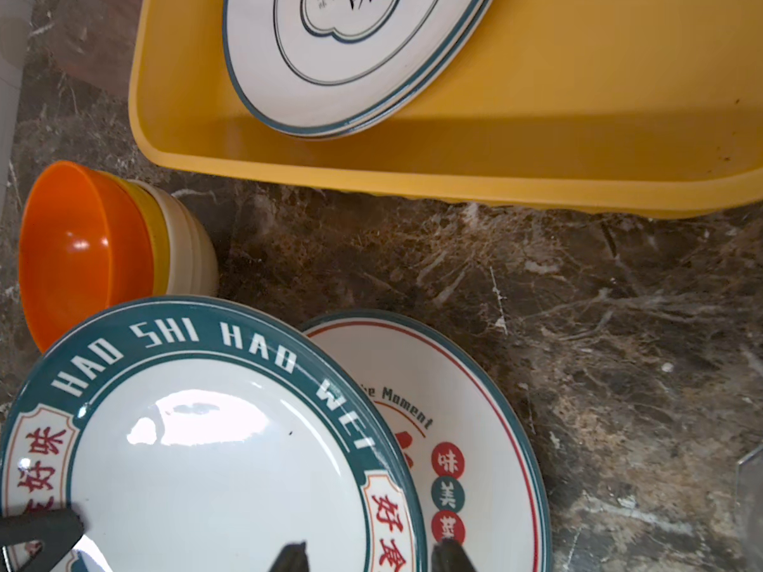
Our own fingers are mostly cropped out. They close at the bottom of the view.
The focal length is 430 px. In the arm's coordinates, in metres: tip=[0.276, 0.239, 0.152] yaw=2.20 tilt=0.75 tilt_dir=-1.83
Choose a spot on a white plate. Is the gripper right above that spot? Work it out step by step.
White plate: pixel (462, 439)
Going straight down, the gripper lands at: (500, 457)
Error right in the image ≈ -0.021 m
Error up in the image ≈ 0.004 m
Image right, in the arm's axes = (cos(yaw), sin(yaw)) = (cos(2.20), sin(2.20)) = (-0.589, 0.808)
Image up, in the arm's axes = (-sin(yaw), cos(yaw)) = (-0.808, -0.589)
Move = error right × image right + error up × image up = -0.021 × (-0.589, 0.808) + 0.004 × (-0.808, -0.589) = (0.009, -0.019) m
Goal = tip + move = (0.276, 0.239) + (0.009, -0.019) = (0.285, 0.220) m
Length of the move = √(0.009² + (-0.019)²) = 0.021 m
Lined up (within 0.02 m)? 0.021 ≥ 0.02, so no
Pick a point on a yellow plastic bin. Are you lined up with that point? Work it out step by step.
Yellow plastic bin: pixel (665, 80)
Going straight down, the gripper lands at: (500, 457)
Error right in the image ≈ 0.075 m
Error up in the image ≈ 0.158 m
Image right, in the arm's axes = (cos(yaw), sin(yaw)) = (cos(2.20), sin(2.20)) = (-0.589, 0.808)
Image up, in the arm's axes = (-sin(yaw), cos(yaw)) = (-0.808, -0.589)
Move = error right × image right + error up × image up = 0.075 × (-0.589, 0.808) + 0.158 × (-0.808, -0.589) = (-0.172, -0.032) m
Goal = tip + move = (0.276, 0.239) + (-0.172, -0.032) = (0.104, 0.207) m
Length of the move = √((-0.172)² + (-0.032)²) = 0.175 m
Lined up (within 0.02 m)? 0.175 ≥ 0.02, so no
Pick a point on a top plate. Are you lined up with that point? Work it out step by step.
Top plate: pixel (187, 423)
Going straight down, the gripper lands at: (500, 457)
Error right in the image ≈ -0.125 m
Error up in the image ≈ 0.015 m
Image right, in the arm's axes = (cos(yaw), sin(yaw)) = (cos(2.20), sin(2.20)) = (-0.589, 0.808)
Image up, in the arm's axes = (-sin(yaw), cos(yaw)) = (-0.808, -0.589)
Move = error right × image right + error up × image up = -0.125 × (-0.589, 0.808) + 0.015 × (-0.808, -0.589) = (0.062, -0.110) m
Goal = tip + move = (0.276, 0.239) + (0.062, -0.110) = (0.338, 0.129) m
Length of the move = √(0.062² + (-0.110)²) = 0.126 m
Lined up (within 0.02 m)? 0.126 ≥ 0.02, so no
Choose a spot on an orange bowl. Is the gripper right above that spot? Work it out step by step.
Orange bowl: pixel (86, 267)
Going straight down, the gripper lands at: (500, 457)
Error right in the image ≈ -0.262 m
Error up in the image ≈ 0.103 m
Image right, in the arm's axes = (cos(yaw), sin(yaw)) = (cos(2.20), sin(2.20)) = (-0.589, 0.808)
Image up, in the arm's axes = (-sin(yaw), cos(yaw)) = (-0.808, -0.589)
Move = error right × image right + error up × image up = -0.262 × (-0.589, 0.808) + 0.103 × (-0.808, -0.589) = (0.071, -0.272) m
Goal = tip + move = (0.276, 0.239) + (0.071, -0.272) = (0.347, -0.033) m
Length of the move = √(0.071² + (-0.272)²) = 0.281 m
Lined up (within 0.02 m)? 0.281 ≥ 0.02, so no
